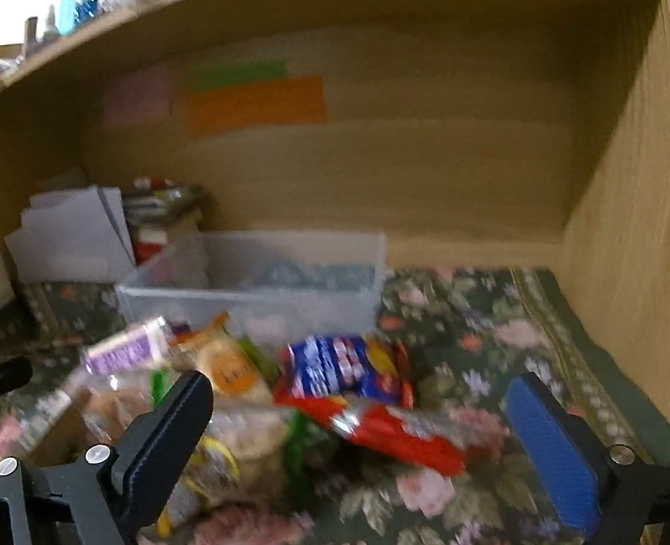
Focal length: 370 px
the blue packet at pixel 344,365 distance from the red packet at pixel 399,430 (mm): 104
depth of the blue packet at pixel 344,365 (mm): 251
depth reading for the spot at pixel 437,188 (mm): 445
